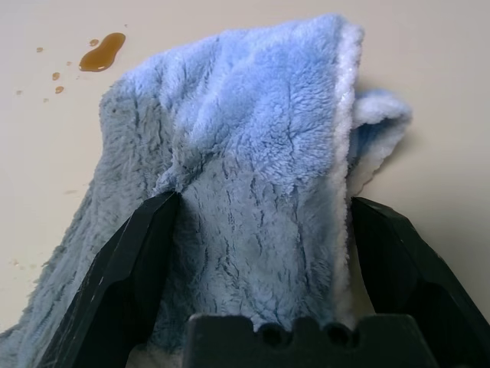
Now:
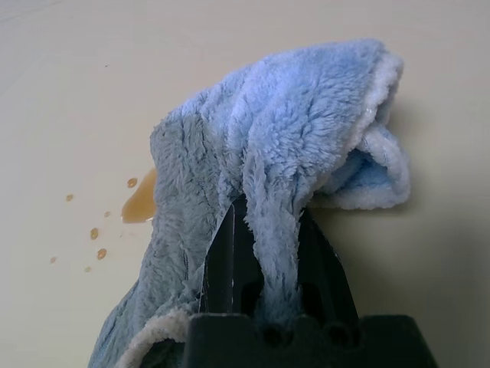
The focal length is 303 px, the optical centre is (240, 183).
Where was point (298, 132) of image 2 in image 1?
moved
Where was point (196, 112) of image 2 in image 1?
moved
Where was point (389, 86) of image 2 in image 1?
moved
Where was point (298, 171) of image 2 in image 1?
moved
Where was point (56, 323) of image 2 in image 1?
[18, 132]
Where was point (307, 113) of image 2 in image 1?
moved
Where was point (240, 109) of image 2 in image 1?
moved
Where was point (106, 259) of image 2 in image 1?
[64, 91]
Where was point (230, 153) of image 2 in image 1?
moved
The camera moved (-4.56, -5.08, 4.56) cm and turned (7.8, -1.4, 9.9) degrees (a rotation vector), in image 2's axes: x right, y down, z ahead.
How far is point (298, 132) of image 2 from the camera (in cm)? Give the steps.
Same point in image 1: it moved, so can't triangulate
Depth ≈ 9.0 cm
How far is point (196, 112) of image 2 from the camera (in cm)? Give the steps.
Same point in image 1: it moved, so can't triangulate
Depth ≈ 11.8 cm
